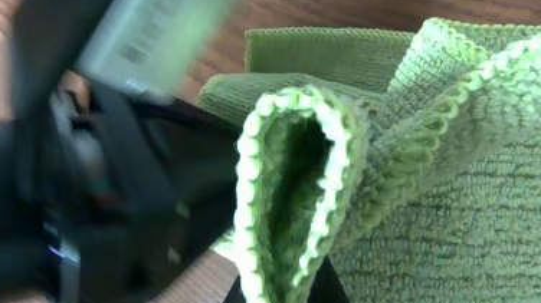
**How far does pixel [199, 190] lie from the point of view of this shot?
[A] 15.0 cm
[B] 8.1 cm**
A

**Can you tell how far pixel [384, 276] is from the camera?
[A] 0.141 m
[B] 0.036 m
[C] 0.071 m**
A

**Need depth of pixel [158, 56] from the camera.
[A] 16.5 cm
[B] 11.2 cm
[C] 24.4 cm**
B

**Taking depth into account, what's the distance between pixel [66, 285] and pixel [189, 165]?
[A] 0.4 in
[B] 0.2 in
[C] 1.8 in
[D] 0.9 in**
C

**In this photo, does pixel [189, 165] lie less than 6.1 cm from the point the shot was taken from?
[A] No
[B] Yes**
A

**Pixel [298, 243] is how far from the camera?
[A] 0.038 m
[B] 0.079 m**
B

